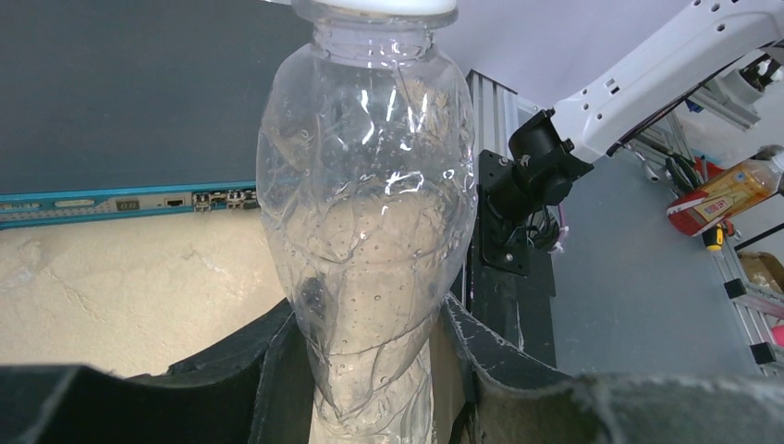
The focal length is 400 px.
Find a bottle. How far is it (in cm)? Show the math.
Pixel: (744, 185)
Opposite edges: (720, 174), (740, 212)
Size in the image = sqrt((740 - 720)^2 + (212 - 174)^2) = 43 px
Physical size ≈ 7.0 cm
Distance from the camera = focal length * physical size / size in the image = 400 * 7.0 / 43 = 65.1 cm
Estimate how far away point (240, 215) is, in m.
0.400
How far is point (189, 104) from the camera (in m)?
0.390
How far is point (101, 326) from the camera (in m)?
0.304
